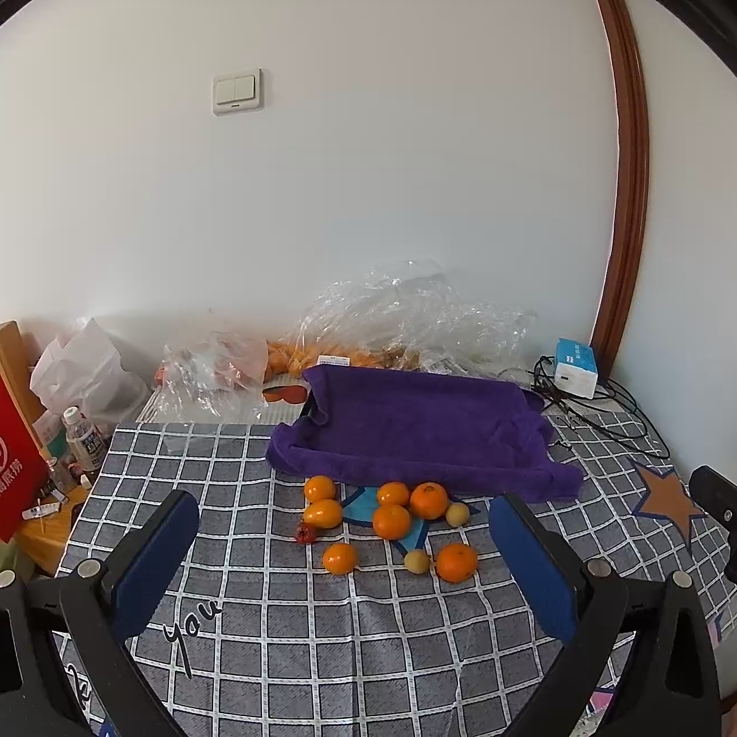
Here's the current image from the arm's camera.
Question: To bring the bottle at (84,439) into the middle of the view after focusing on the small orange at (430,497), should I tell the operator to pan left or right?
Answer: Left

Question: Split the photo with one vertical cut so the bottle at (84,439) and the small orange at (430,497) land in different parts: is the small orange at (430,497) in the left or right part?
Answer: Right

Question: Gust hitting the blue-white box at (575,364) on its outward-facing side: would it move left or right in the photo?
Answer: Left

